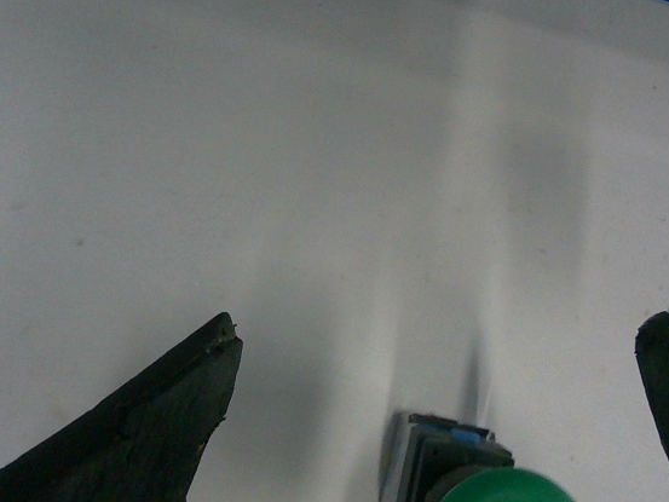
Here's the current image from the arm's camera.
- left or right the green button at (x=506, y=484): right
